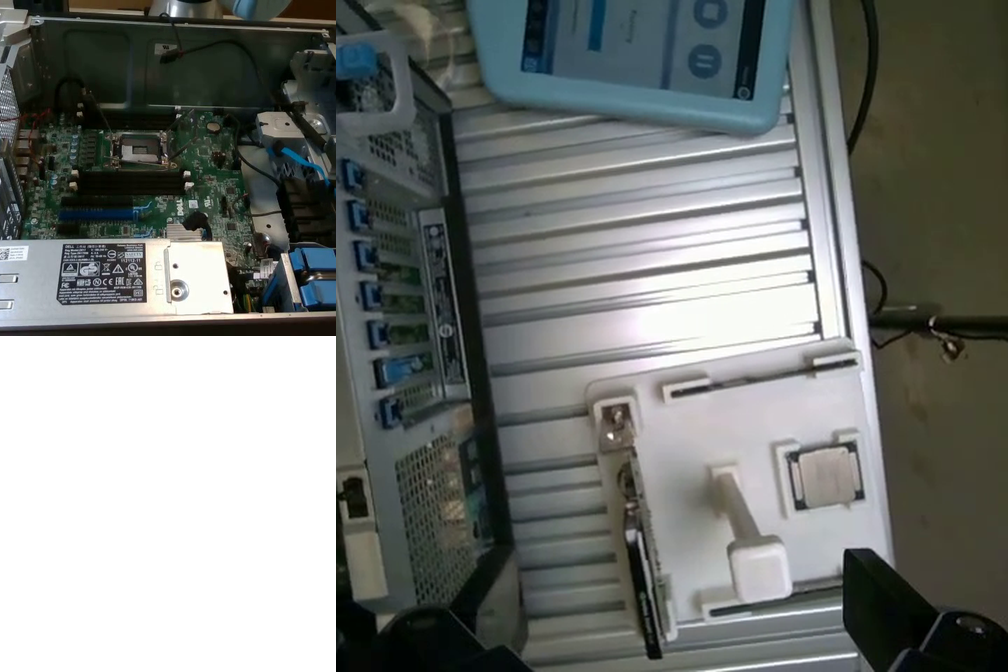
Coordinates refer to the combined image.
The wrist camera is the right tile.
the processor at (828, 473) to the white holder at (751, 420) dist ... 6.8 cm
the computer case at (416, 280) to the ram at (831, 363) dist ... 30.3 cm
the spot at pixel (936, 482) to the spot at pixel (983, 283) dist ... 47.6 cm
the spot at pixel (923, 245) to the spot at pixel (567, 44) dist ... 112.6 cm
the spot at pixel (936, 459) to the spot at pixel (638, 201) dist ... 116.9 cm
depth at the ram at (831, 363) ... 40.5 cm
